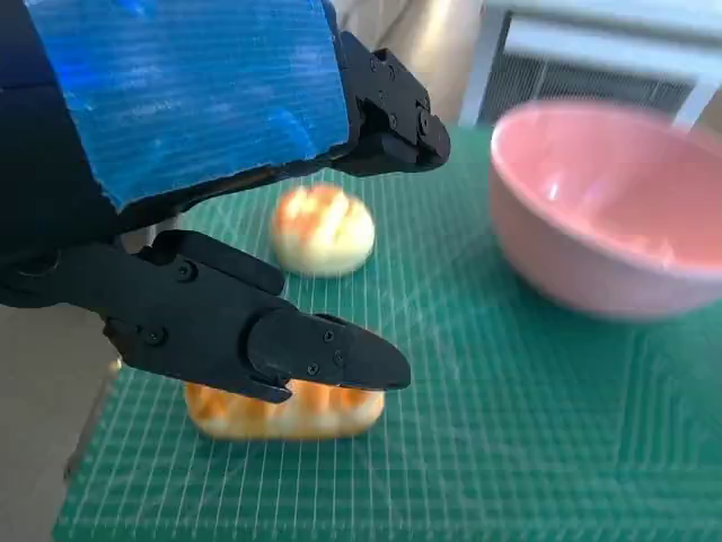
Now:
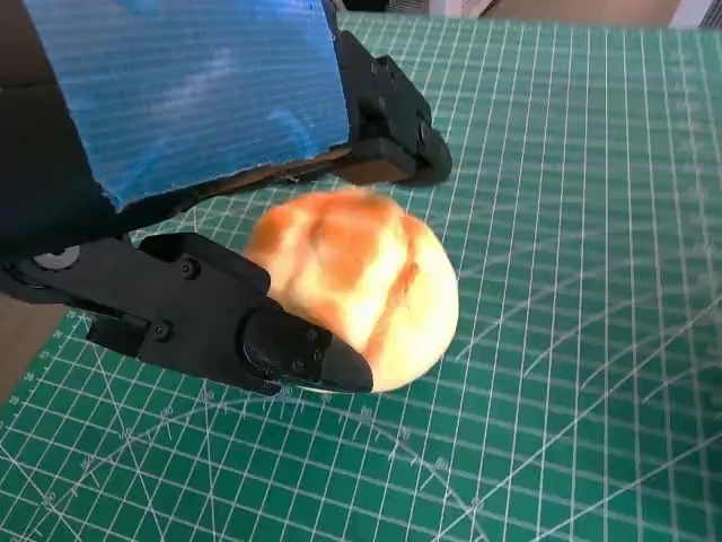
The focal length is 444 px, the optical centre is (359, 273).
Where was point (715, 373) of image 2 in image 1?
[483, 247]
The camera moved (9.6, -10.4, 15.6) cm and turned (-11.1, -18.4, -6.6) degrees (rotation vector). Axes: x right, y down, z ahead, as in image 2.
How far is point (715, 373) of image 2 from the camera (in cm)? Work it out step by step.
In image 1: (483, 247)
Lens distortion: small
Without the rotation = (483, 247) rotated by (11.1, 18.4, 6.6) degrees = (674, 173)
Disparity in y = 173 - 373 = -200 px
Pixels from centre = 173 - 273 = -100 px
Depth = (focal length * move down - pixels from centre * move ahead) / disparity = (444 * (-10.4) - (-100) * 15.6) / (-200) = (-4617.6 - (-1560)) / (-200) = -3057.6 / (-200) = 15.3 cm
